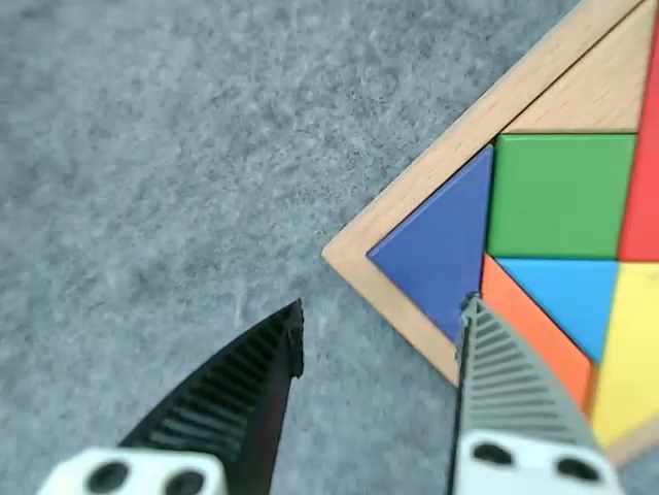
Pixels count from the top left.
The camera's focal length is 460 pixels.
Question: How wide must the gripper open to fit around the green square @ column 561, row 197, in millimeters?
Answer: 35

